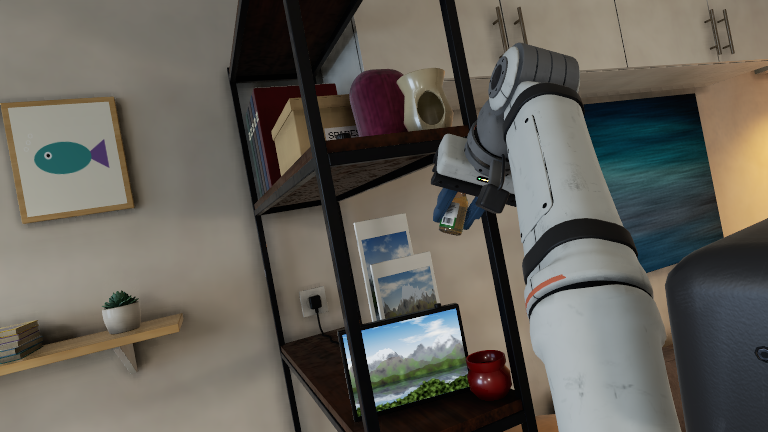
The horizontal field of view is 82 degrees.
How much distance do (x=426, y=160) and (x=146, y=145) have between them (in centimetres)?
89.4

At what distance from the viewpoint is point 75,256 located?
1.205m

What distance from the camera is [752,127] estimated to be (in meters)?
2.380

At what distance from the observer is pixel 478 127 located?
1.575 ft

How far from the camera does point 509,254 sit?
5.681 feet

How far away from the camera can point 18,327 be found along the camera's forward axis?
101.2cm

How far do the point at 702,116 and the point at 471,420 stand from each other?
2.294m

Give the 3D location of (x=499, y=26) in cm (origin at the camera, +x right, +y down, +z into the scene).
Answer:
(34.2, -56.1, 132.0)

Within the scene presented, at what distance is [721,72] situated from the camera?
196.5cm

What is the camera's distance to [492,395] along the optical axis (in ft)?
2.289

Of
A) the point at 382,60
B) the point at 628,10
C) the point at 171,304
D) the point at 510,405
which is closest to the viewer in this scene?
the point at 510,405

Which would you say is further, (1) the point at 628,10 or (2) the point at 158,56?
(1) the point at 628,10

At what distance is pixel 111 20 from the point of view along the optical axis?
1.283 m

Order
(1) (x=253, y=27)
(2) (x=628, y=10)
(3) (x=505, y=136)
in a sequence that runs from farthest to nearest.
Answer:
(2) (x=628, y=10) > (1) (x=253, y=27) > (3) (x=505, y=136)

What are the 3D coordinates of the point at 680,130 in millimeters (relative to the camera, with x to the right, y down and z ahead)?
(1406, -405, 2116)

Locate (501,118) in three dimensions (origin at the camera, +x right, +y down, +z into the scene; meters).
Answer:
(0.118, -0.098, 0.449)

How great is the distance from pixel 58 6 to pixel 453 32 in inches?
46.57

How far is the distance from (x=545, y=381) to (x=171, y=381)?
52.63 inches

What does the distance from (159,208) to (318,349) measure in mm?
613

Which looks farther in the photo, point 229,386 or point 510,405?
point 229,386

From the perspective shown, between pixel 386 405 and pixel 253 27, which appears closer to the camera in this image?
pixel 386 405

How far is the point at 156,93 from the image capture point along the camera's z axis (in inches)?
51.65

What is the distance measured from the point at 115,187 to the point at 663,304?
7.260 feet
